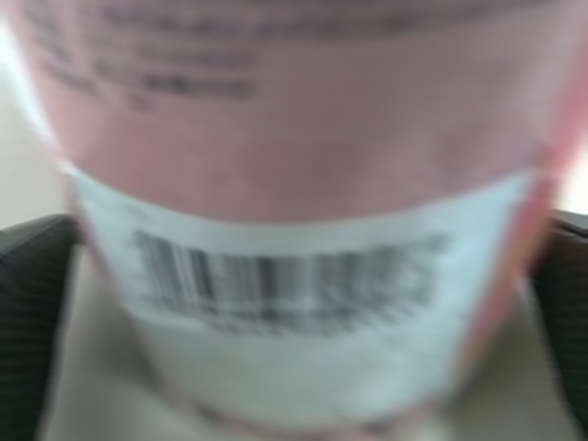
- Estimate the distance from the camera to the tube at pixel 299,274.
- I'd estimate 5.6 centimeters.
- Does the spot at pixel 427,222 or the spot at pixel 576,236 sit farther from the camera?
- I think the spot at pixel 576,236.
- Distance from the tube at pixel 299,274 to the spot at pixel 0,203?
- Close to 7.2 centimeters.
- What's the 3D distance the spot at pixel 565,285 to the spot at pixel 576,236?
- Around 0.7 centimeters.
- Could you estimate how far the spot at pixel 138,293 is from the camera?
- Depth: 6.1 centimeters.
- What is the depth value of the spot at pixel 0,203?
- Depth: 10.4 centimeters.
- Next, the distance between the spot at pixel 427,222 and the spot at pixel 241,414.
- Roughly 3.9 centimeters.
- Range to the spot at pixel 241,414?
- The spot at pixel 241,414 sits about 7.7 centimeters away.
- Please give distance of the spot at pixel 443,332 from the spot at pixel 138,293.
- Approximately 3.1 centimeters.
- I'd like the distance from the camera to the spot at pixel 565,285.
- Around 8.2 centimeters.
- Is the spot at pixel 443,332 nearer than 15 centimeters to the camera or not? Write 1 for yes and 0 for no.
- 1
